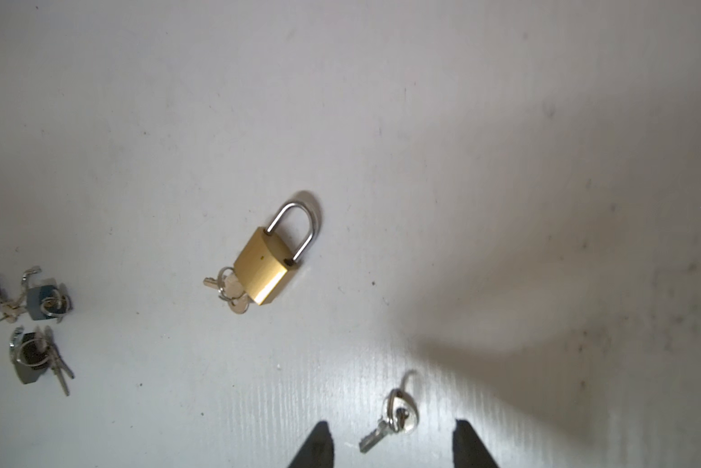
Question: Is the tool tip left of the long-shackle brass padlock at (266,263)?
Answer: no

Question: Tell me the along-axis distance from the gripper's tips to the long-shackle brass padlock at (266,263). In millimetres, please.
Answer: approximately 58 millimetres

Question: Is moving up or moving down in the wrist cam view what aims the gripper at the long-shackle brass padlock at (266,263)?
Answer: up

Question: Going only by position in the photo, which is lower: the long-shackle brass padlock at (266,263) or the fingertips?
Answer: the fingertips

